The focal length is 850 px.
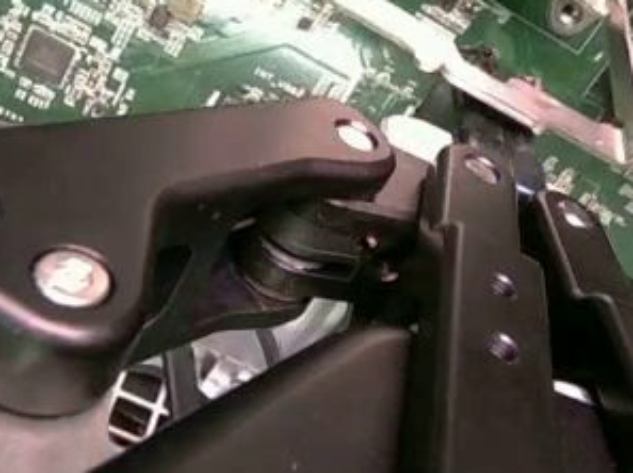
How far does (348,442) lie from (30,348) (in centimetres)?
2.8

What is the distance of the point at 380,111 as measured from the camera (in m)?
0.207

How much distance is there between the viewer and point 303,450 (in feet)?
0.241

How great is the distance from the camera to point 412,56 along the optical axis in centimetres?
19.5

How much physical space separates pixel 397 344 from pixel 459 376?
1.2cm

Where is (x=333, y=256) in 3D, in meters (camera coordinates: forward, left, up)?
(0.118, -0.003, -0.003)

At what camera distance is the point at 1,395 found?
7.3 centimetres

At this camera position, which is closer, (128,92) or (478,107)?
(478,107)

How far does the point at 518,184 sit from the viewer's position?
0.136m

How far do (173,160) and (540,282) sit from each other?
0.149 ft

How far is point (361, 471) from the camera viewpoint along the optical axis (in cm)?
7.4

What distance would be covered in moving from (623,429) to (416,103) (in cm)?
12.7

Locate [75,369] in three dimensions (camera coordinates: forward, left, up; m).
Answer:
(0.072, 0.019, -0.011)

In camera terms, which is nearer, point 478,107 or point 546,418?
point 546,418

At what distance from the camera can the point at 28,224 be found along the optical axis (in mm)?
78

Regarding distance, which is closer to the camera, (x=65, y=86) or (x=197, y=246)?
(x=197, y=246)

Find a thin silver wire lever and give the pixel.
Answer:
[627,71]

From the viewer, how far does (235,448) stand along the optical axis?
0.071 meters
